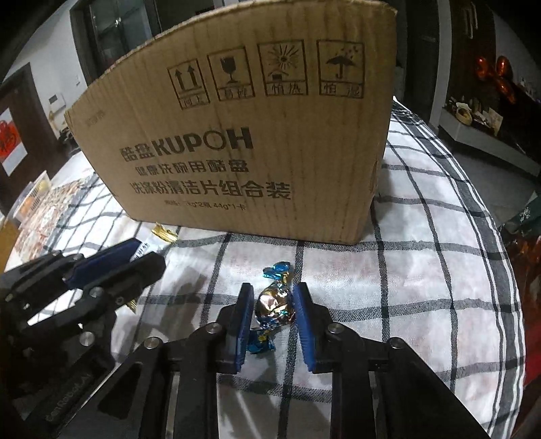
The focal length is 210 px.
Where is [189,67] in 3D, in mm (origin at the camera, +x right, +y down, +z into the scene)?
(-35, -69, 62)

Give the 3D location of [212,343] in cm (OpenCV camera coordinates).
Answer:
(-2.3, 4.2, 6.9)

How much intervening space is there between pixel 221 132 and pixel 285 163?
0.114ft

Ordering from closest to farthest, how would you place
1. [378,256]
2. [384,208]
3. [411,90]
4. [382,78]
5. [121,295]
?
[382,78]
[121,295]
[378,256]
[384,208]
[411,90]

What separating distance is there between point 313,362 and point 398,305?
8.5cm

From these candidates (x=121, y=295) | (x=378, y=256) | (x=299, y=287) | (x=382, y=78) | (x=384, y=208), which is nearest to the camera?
(x=382, y=78)

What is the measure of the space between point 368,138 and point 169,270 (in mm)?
165

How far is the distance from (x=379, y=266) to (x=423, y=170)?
153mm

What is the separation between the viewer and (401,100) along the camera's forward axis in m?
2.239

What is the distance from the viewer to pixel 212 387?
0.051 meters

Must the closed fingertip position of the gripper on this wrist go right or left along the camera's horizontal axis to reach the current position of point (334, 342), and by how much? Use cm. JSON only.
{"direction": "right", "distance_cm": 2.3}

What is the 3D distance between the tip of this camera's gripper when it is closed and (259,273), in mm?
21

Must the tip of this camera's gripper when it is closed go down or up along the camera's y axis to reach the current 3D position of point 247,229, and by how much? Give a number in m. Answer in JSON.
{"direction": "up", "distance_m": 0.039}

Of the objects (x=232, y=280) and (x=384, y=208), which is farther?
(x=384, y=208)

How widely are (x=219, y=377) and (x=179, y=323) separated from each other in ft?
0.158

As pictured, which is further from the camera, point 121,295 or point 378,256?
point 378,256

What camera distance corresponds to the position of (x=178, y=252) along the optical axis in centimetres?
16.6

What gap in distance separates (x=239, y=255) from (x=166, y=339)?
86mm

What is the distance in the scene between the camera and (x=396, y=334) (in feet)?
0.337

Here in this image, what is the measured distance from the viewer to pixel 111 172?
0.432 ft

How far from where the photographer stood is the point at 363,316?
0.115m

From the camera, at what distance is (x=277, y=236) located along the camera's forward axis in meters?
0.156

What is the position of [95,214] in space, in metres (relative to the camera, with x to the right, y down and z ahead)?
(-0.273, -0.028, 0.232)

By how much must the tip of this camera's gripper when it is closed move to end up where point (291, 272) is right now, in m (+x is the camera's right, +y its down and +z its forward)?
(0.012, -0.009, 0.013)

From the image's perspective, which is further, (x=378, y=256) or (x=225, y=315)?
(x=378, y=256)

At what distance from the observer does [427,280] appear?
4.69 inches

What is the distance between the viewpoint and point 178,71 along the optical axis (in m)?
0.063
